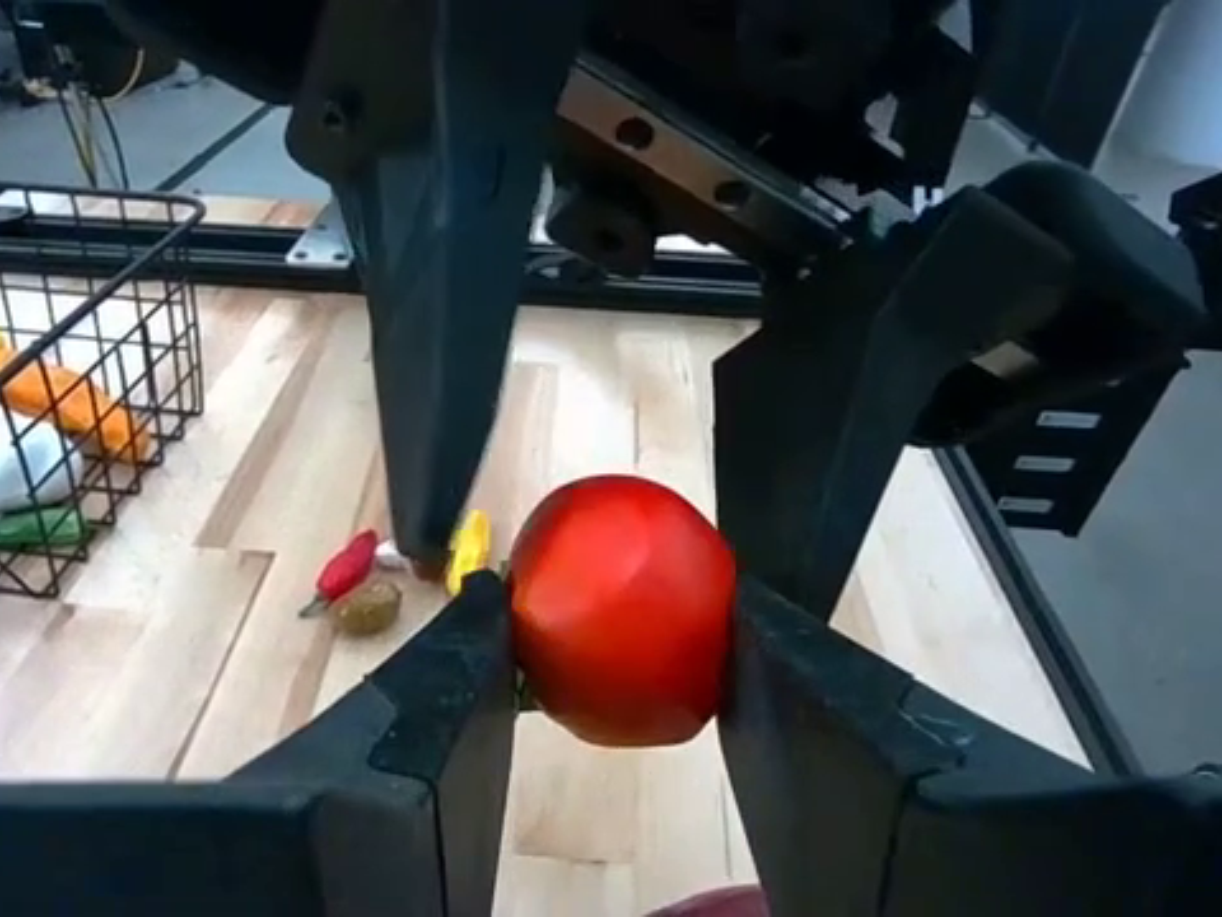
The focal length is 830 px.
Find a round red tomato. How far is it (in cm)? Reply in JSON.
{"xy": [625, 612], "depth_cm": 9.2}
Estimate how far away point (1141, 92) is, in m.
3.378
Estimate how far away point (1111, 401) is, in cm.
63.0
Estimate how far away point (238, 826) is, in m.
0.035
